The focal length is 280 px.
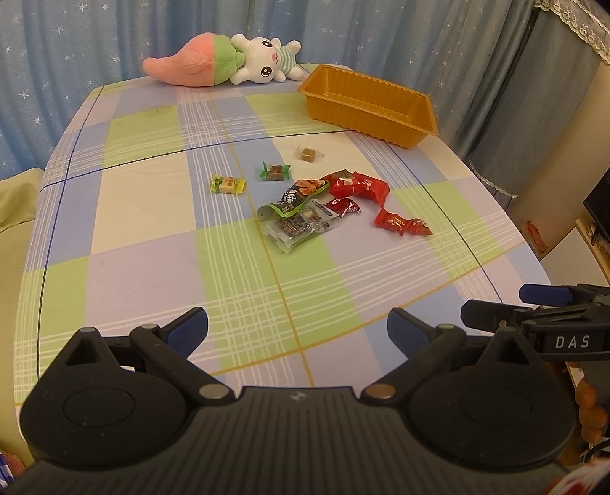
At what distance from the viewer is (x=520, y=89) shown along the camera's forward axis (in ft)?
2.815

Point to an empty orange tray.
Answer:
(419,126)

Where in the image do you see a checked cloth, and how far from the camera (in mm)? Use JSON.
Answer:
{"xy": [152, 248], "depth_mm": 313}

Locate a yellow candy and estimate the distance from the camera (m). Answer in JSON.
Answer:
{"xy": [227, 185], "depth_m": 0.377}

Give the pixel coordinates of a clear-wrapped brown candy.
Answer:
(307, 155)

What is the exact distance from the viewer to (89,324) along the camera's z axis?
241mm

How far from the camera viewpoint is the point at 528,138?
3.142ft

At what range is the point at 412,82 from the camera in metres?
0.940

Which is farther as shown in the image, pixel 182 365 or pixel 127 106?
pixel 127 106

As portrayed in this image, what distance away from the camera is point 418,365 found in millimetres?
69

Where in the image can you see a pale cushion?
[15,198]

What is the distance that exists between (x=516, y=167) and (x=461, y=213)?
112.2cm

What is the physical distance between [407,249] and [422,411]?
1.104ft

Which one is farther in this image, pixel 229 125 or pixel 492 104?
pixel 492 104

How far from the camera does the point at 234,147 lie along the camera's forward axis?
0.447m

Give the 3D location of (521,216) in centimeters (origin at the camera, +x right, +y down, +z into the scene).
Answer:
(143.4, -16.0, 140.8)

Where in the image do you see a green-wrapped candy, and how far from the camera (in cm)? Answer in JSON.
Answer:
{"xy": [275, 171], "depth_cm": 40.3}

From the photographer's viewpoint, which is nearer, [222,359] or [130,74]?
[222,359]

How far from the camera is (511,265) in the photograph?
371mm

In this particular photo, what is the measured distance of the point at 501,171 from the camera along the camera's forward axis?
3.803 ft

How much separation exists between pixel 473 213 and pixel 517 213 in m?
1.490

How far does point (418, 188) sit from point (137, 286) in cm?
44.1

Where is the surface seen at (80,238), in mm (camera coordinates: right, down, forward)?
(-292, -5, 302)
